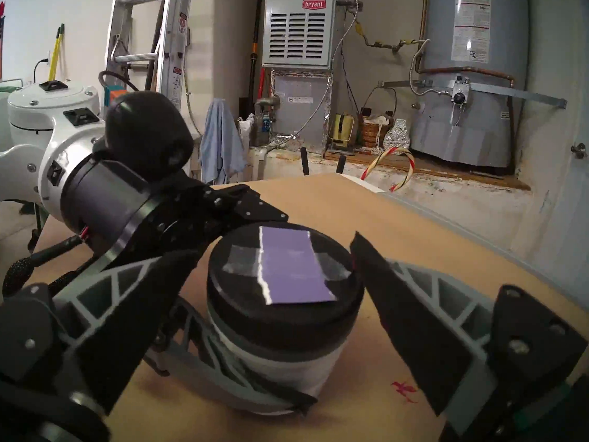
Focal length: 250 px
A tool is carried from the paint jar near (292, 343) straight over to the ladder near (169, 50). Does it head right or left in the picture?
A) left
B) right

A)

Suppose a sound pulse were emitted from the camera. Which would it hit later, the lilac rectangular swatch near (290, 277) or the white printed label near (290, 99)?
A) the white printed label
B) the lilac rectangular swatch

A)

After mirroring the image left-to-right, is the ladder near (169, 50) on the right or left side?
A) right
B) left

A)

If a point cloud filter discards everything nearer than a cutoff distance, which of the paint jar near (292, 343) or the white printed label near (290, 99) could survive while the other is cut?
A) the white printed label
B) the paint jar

A)

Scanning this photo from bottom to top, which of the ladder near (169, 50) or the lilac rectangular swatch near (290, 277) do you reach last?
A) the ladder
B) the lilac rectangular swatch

A)

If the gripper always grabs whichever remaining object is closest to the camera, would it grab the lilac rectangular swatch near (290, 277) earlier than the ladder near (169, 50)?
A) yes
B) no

A)

